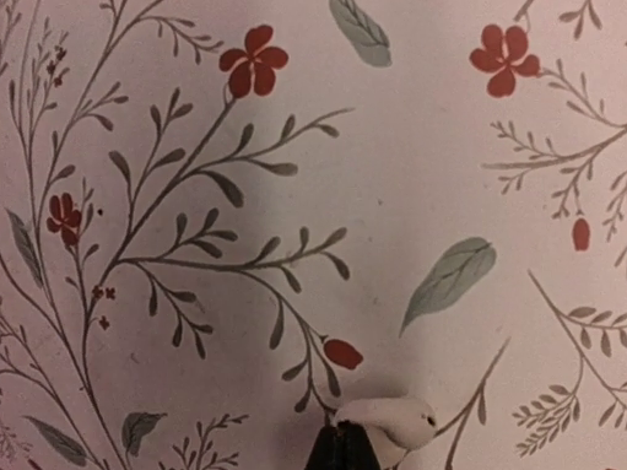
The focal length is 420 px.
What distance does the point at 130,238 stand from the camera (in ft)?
0.363

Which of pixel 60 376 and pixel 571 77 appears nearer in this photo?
pixel 571 77

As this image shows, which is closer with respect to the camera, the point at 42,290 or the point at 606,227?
the point at 606,227

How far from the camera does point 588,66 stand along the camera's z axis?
0.086 meters

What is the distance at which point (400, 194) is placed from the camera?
0.098 metres

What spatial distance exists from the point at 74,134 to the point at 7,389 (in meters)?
0.107

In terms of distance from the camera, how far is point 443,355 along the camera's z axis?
10.2 centimetres

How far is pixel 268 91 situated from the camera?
0.325 ft

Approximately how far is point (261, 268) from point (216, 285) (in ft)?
0.045

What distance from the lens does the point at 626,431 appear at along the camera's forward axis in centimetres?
9.7

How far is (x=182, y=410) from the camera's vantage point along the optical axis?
117 millimetres

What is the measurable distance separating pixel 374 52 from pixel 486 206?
0.152ft

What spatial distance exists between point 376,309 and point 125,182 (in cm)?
7.6

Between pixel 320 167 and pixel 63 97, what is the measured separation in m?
0.083

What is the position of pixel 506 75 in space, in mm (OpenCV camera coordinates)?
(47, -39, 90)

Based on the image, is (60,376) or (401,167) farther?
(60,376)

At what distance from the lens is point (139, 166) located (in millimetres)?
107

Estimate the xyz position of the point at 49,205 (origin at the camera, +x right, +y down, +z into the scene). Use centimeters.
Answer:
(-8.3, -0.9, 11.4)

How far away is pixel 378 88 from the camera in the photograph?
95 mm

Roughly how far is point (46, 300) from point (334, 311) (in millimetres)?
95

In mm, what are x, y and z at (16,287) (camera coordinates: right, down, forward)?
(-104, 18, 121)
